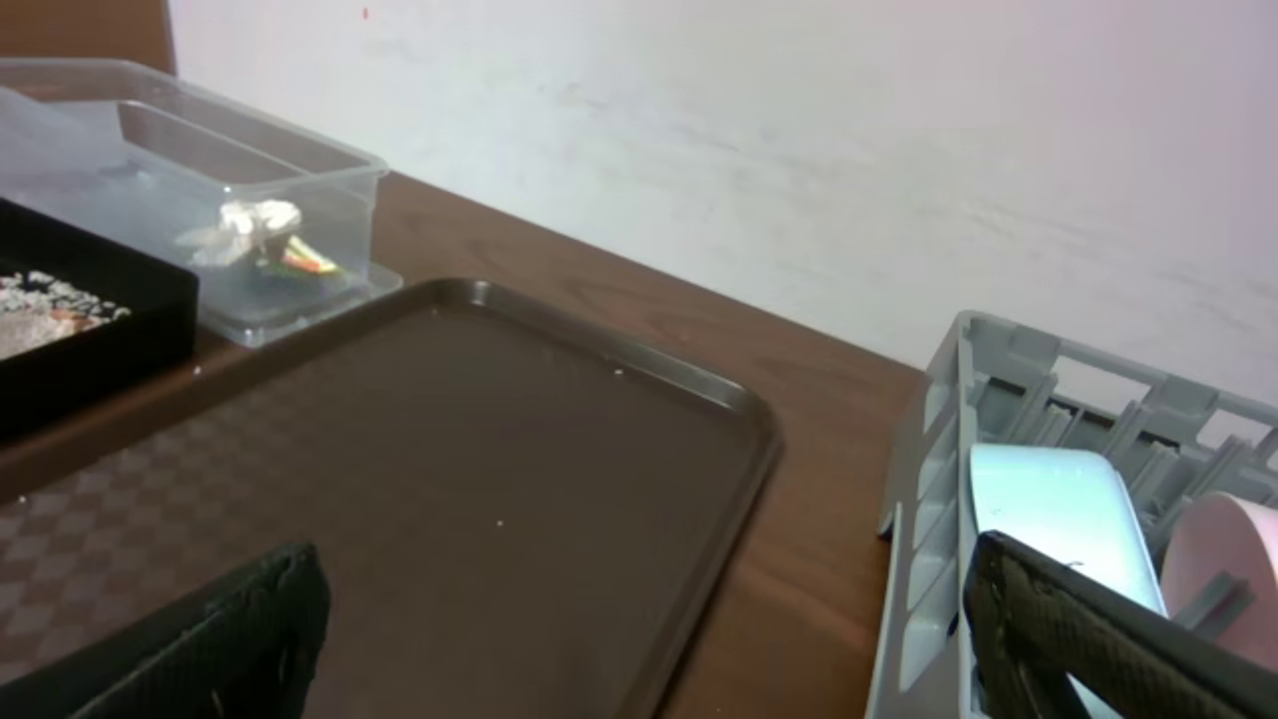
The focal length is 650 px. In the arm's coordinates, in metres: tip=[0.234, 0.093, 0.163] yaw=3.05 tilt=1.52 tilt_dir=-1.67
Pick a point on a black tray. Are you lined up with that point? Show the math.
Black tray: pixel (86, 366)
Spot straight below the gripper: below the image
Error right in the image ≈ -0.268 m
Error up in the image ≈ 0.224 m
Image right, in the arm's axes = (cos(yaw), sin(yaw)) = (cos(3.05), sin(3.05)) = (-0.996, 0.091)
Image up, in the arm's axes = (-sin(yaw), cos(yaw)) = (-0.091, -0.996)
Move = error right × image right + error up × image up = -0.268 × (-0.996, 0.091) + 0.224 × (-0.091, -0.996) = (0.247, -0.247) m
Goal = tip + move = (0.234, 0.093) + (0.247, -0.247) = (0.481, -0.154) m
Length of the move = √(0.247² + (-0.247)²) = 0.349 m
Lined up (within 0.02 m)? 0.349 ≥ 0.02, so no
